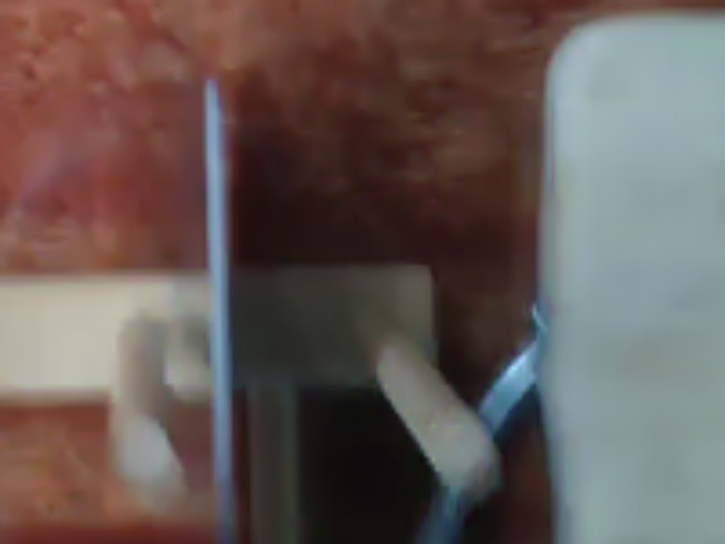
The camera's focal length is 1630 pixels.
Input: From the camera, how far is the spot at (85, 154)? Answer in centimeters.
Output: 32.3 centimeters
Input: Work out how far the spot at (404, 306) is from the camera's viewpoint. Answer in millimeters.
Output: 336 millimeters
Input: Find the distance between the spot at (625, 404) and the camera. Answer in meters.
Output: 0.332 meters
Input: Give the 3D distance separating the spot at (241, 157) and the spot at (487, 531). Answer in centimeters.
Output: 9.3 centimeters
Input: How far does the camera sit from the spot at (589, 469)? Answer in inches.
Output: 13.1 inches
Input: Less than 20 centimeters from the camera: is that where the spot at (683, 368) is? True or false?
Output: False
